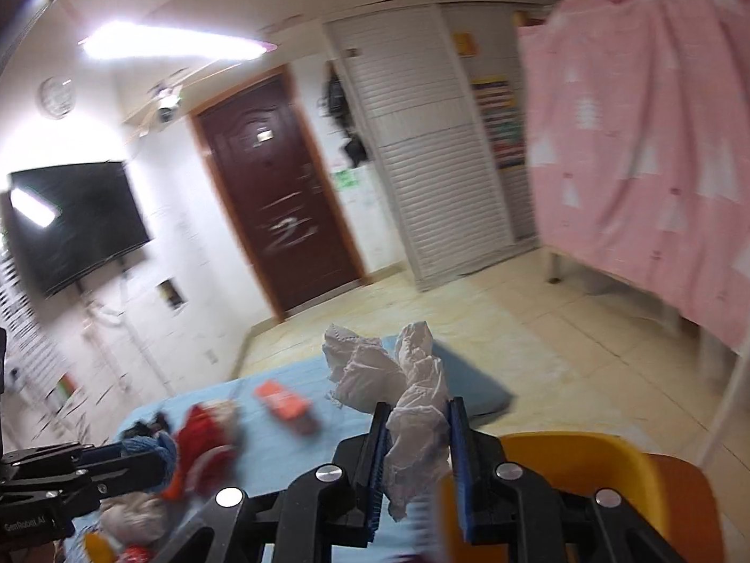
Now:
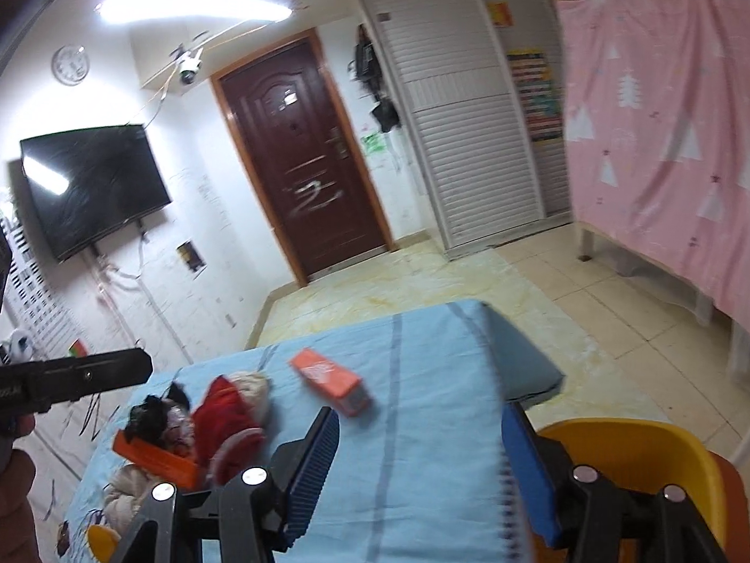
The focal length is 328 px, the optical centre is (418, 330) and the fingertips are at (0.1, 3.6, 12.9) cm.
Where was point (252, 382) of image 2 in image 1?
[222, 409]
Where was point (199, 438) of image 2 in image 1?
[180, 457]
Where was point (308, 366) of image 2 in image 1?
[272, 394]
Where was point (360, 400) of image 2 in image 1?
[311, 421]
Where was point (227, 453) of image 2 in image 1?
[202, 469]
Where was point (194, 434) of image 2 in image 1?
[177, 453]
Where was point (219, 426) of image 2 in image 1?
[195, 447]
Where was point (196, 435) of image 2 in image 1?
[179, 454]
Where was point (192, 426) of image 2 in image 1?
[176, 446]
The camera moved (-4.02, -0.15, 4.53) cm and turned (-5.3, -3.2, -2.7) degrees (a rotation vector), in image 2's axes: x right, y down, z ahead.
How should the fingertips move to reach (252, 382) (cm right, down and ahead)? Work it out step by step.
In image 1: (222, 409)
Lens distortion: too large to triangulate
Depth by eye: about 26.1 cm
Right of the camera: about -14.7 cm
Down from the camera: about 4.6 cm
Offset = (right, down, depth) - fingertips = (-14.7, 4.6, 26.1) - (0.1, 3.6, 12.9) = (-14.8, 1.0, 13.2) cm
Is that point where the fingertips would close? no
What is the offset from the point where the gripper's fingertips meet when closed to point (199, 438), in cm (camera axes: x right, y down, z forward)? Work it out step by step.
In image 1: (180, 457)
Lens distortion: too large to triangulate
Depth by eye: about 21.2 cm
Right of the camera: about -17.7 cm
Down from the camera: about 8.8 cm
Offset = (right, down, depth) - fingertips = (-17.7, 8.8, 21.2) - (0.1, 3.6, 12.9) = (-17.8, 5.2, 8.3) cm
Is that point where the fingertips would close? no
